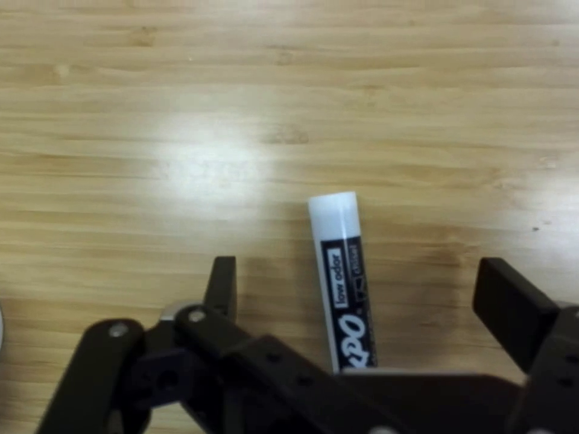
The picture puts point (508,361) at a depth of 17.8 cm.
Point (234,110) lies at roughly 18.0 cm from the camera.
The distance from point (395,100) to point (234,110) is 6.4 cm.
